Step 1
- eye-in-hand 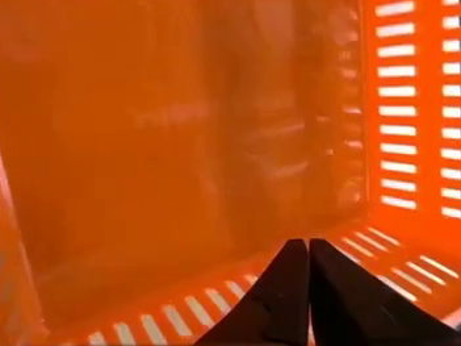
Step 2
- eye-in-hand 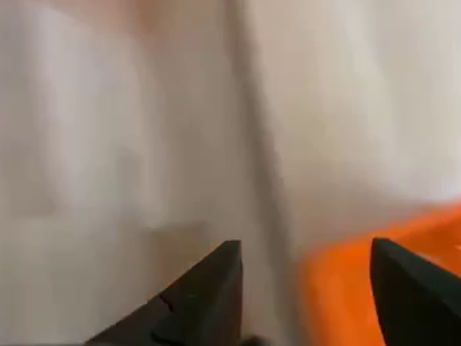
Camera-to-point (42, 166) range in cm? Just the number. 24.8
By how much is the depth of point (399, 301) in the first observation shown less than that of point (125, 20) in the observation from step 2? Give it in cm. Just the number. 20.2
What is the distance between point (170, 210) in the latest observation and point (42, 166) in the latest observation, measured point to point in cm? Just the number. 7.4
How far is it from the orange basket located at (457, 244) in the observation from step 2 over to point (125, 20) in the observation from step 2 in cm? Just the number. 25.6
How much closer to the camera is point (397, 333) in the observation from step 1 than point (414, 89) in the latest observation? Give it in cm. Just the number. 25.5
